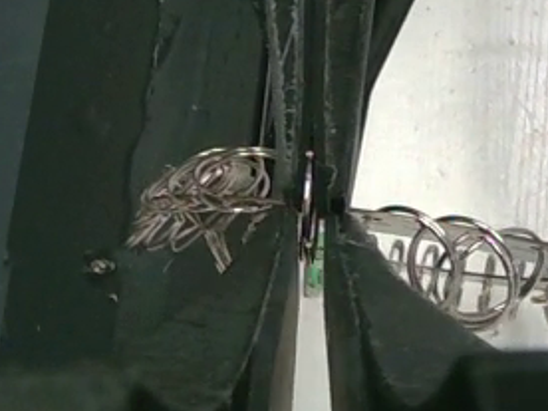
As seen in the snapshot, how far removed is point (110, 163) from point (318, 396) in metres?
0.166

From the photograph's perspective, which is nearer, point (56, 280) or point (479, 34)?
point (479, 34)

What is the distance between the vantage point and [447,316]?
0.305ft

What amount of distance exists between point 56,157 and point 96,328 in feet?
0.317

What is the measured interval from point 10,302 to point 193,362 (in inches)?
15.02

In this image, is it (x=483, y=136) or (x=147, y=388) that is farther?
(x=483, y=136)

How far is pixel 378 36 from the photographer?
6.13 inches

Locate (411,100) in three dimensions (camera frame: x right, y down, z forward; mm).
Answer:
(73, -55, 406)

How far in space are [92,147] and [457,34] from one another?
0.685ft

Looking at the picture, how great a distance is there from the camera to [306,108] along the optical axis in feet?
0.444

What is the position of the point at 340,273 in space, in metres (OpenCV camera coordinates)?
(0.009, 0.009, 0.111)

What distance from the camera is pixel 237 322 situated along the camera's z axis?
0.301 feet

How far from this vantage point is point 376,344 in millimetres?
84

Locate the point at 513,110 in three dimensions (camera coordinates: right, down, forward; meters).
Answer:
(0.123, -0.049, 0.394)

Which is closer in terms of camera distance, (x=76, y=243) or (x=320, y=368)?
(x=320, y=368)

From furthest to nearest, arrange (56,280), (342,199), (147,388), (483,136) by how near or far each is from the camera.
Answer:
1. (56,280)
2. (483,136)
3. (342,199)
4. (147,388)

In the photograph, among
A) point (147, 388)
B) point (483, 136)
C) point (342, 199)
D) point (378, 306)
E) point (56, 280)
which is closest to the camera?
point (147, 388)

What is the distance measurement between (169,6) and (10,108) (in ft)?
0.354

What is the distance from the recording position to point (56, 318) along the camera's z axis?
42.9cm

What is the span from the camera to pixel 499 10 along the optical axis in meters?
0.402

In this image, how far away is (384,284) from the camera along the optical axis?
4.08 inches

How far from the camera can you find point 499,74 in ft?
1.306

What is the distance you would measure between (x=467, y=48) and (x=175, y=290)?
0.199 meters
